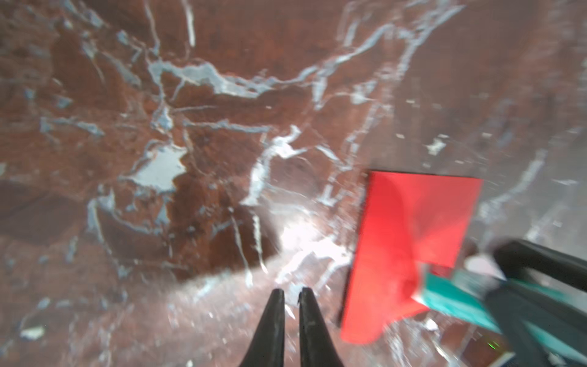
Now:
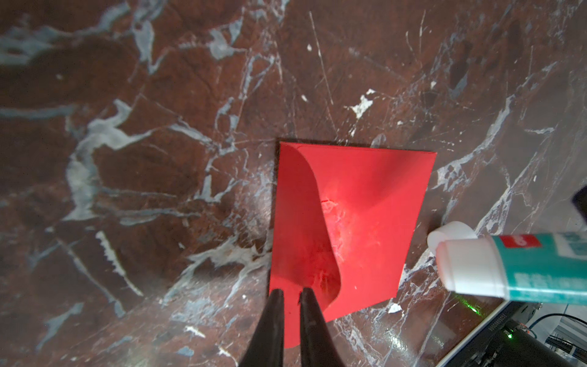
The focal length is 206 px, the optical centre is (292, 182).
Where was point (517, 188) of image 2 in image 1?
[543, 230]
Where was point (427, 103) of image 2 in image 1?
[480, 149]
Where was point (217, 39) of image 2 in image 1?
[357, 91]
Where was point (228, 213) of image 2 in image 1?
[335, 216]
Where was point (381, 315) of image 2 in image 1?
[421, 330]
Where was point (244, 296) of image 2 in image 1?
[328, 288]
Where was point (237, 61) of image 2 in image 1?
[365, 106]
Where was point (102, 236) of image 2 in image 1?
[257, 219]
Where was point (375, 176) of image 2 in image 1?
[437, 202]
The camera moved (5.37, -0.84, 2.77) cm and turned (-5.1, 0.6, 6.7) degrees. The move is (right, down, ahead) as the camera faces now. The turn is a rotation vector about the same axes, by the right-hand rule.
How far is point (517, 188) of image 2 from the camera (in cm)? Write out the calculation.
In image 1: (543, 230)
Lens distortion: small
Without the rotation = (543, 230) rotated by (5.1, -0.6, -6.7) degrees = (538, 182)
Disparity in x = 538 - 517 = 21 px
Pixels from centre = 538 - 292 = 246 px
Depth = (focal length * move right - pixels from centre * move ahead) / disparity = (206 * 5.37 - 246 * 2.77) / 21 = (1106.22 - 681.42) / 21 = 424.8 / 21 = 20.2 cm
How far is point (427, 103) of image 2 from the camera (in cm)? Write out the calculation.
In image 1: (480, 149)
Lens distortion: small
Without the rotation = (480, 149) rotated by (5.1, -0.6, -6.7) degrees = (474, 108)
Disparity in x = 474 - 427 = 47 px
Pixels from centre = 474 - 292 = 182 px
Depth = (focal length * move right - pixels from centre * move ahead) / disparity = (206 * 5.37 - 182 * 2.77) / 47 = (1106.22 - 504.14) / 47 = 602.08 / 47 = 12.8 cm
